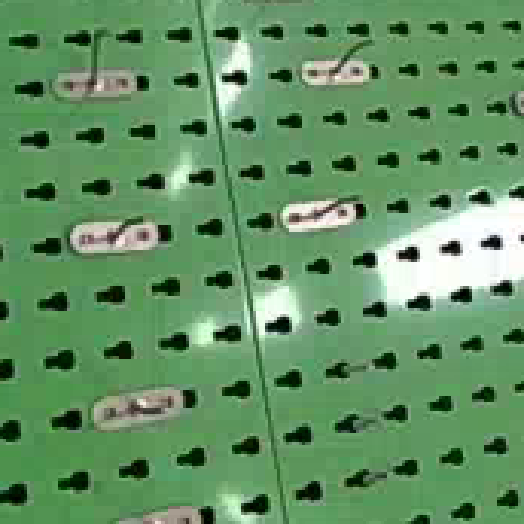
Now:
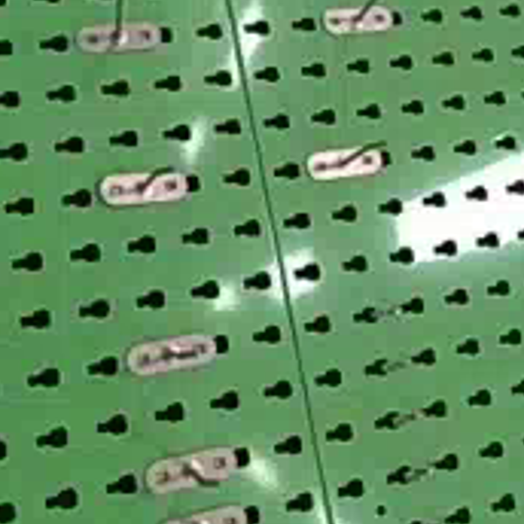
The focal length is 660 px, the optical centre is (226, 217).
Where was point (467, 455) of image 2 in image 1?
[439, 516]
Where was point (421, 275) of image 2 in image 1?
[395, 330]
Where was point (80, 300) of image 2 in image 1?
[46, 350]
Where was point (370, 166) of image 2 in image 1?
[344, 218]
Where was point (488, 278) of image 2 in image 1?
[463, 333]
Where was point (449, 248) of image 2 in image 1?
[423, 302]
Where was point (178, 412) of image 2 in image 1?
[143, 469]
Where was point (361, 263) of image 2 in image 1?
[333, 317]
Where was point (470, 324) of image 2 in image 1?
[443, 380]
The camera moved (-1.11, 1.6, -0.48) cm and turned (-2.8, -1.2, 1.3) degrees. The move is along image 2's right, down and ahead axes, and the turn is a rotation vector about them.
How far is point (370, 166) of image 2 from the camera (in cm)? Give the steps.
In image 1: (344, 218)
Lens distortion: small
Corrected for the turn = (344, 218) rotated by (2.8, 1.2, -1.3) degrees = (358, 183)
Disparity in y = 183 - 166 = 17 px
Pixels from centre = 183 - 217 = -34 px
Depth = (focal length · move down - pixels from centre · move ahead) / disparity = (660 · 1.6 - (-34) · (-0.48)) / 17 = (1056 - 16.32) / 17 = 1039.68 / 17 = 61.2 cm
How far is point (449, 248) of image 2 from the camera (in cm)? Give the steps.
In image 1: (423, 302)
Lens distortion: small
Corrected for the turn = (423, 302) rotated by (2.8, 1.2, -1.3) degrees = (439, 265)
Disparity in y = 265 - 248 = 17 px
Pixels from centre = 265 - 217 = 48 px
Depth = (focal length · move down - pixels from centre · move ahead) / disparity = (660 · 1.6 - 48 · (-0.48)) / 17 = (1056 - (-23.04)) / 17 = 1079.04 / 17 = 63.5 cm
